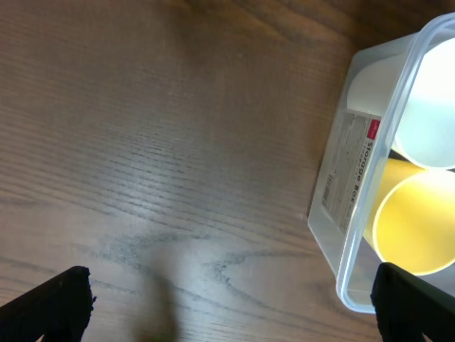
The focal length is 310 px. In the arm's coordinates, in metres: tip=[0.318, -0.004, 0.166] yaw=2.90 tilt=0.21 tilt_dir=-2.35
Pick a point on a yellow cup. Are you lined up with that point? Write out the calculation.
Yellow cup: pixel (425, 218)
Going straight down, the gripper lands at: (203, 154)
Gap right in the image ≈ 0.166 m
Gap up in the image ≈ -0.037 m
Image right, in the arm's axes = (cos(yaw), sin(yaw)) = (cos(2.90), sin(2.90)) = (-0.971, 0.239)
Image up, in the arm's axes = (-sin(yaw), cos(yaw)) = (-0.239, -0.971)
Move = gap right * image right + gap up * image up = 0.166 * (-0.971, 0.239) + (-0.037) * (-0.239, -0.971) = (-0.152, 0.076) m
Target = tip + move = (0.318, -0.004) + (-0.152, 0.076) = (0.166, 0.072) m
Distance to move = sqrt((-0.152)^2 + 0.076^2) = 0.170 m
Lined up (within 0.02 m)? 0.170 >= 0.02, so no
